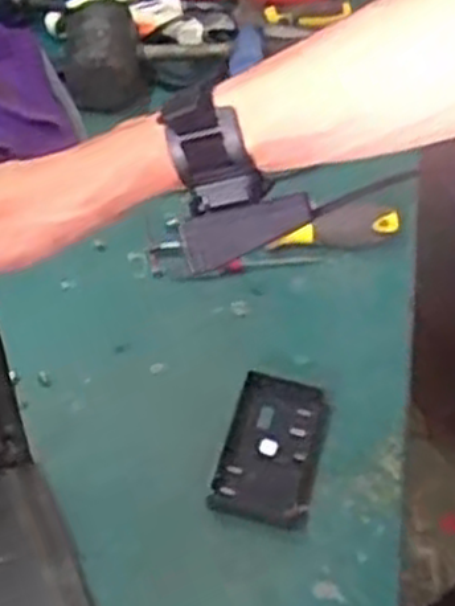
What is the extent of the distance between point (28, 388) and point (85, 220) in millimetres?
284

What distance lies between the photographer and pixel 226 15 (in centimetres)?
97.1

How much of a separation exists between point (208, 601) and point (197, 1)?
1.960 ft

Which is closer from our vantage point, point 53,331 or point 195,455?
point 195,455

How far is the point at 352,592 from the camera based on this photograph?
0.668 m

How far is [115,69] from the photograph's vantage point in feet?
2.975

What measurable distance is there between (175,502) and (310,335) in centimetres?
17.4

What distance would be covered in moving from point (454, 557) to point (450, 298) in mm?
391

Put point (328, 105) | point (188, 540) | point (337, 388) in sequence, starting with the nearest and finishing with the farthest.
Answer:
point (328, 105) → point (188, 540) → point (337, 388)

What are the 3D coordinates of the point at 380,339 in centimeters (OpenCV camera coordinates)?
(11.8, 2.8, 78.2)

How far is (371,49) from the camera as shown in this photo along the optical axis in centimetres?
48.1

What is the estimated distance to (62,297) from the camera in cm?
81.9

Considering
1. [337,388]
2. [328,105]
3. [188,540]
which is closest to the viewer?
[328,105]

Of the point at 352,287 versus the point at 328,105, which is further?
the point at 352,287

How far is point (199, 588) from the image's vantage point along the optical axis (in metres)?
0.668

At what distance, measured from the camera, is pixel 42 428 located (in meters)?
0.751

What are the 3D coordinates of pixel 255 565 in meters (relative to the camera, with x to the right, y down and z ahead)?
(0.019, 0.173, 0.679)

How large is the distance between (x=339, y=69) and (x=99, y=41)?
0.470m

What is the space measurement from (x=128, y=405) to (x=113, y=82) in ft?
1.027

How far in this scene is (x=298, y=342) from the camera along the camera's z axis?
785mm

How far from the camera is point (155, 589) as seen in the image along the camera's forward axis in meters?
0.665

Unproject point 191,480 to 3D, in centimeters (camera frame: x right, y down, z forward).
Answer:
(-2.5, 12.3, 70.9)

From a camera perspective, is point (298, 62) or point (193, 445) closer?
point (298, 62)
